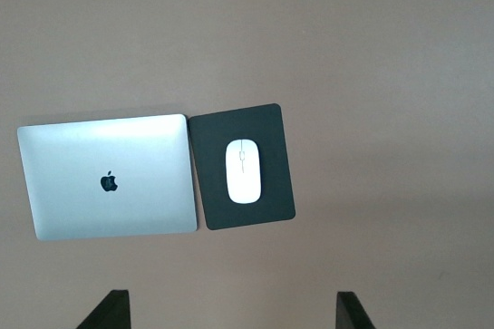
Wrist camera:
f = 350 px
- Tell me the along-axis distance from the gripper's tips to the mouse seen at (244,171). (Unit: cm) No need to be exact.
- 45cm
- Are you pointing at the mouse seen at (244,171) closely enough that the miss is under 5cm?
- Yes
